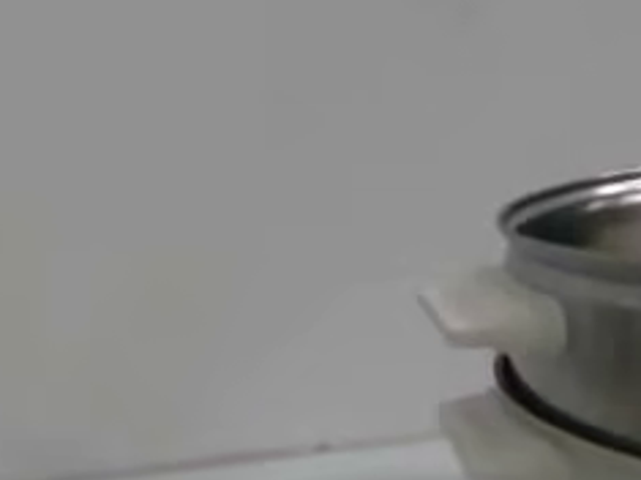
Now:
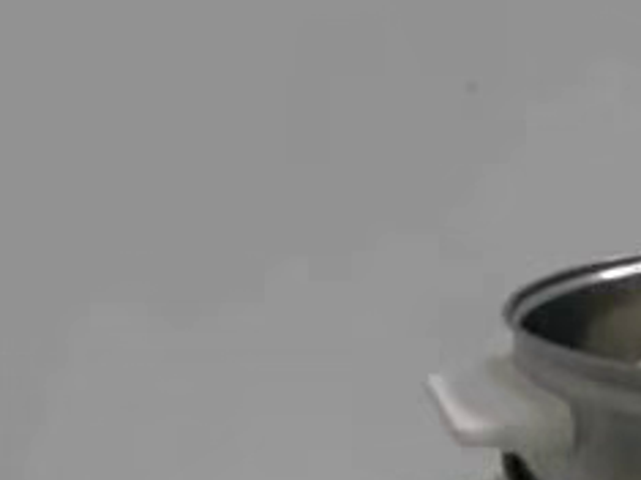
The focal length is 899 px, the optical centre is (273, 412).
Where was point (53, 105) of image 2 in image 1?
[38, 23]
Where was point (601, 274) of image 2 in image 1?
[597, 189]
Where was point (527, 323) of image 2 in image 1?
[521, 229]
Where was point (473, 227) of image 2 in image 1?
[466, 152]
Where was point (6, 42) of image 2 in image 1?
out of view
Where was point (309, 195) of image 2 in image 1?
[300, 118]
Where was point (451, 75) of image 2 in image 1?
out of view
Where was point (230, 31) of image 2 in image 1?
out of view
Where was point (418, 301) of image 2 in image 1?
[410, 228]
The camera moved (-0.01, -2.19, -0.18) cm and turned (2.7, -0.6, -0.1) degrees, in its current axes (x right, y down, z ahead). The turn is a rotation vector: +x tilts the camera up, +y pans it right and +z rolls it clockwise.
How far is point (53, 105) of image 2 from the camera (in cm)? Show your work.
Same point in image 1: (38, 23)
Lens distortion: small
With the camera's turn undone = (38, 23) rotated by (-2.7, 0.6, 0.1) degrees = (53, 73)
Shift in y = 73 - 105 = -32 px
Pixels from centre = 73 - 412 = -339 px
Depth = (focal length * move down - pixels from centre * move ahead) / shift = (899 * (-2.19) - (-339) * (-0.18)) / (-32) = (-1968.81 - 61.02) / (-32) = -2029.83 / (-32) = 63.4 cm
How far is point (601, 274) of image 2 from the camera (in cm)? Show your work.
Same point in image 1: (597, 189)
Lens distortion: small
With the camera's turn undone = (597, 189) rotated by (-2.7, 0.6, 0.1) degrees = (605, 233)
Shift in y = 233 - 274 = -41 px
Pixels from centre = 233 - 412 = -179 px
Depth = (focal length * move down - pixels from centre * move ahead) / shift = (899 * (-2.19) - (-179) * (-0.18)) / (-41) = (-1968.81 - 32.22) / (-41) = -2001.03 / (-41) = 48.8 cm
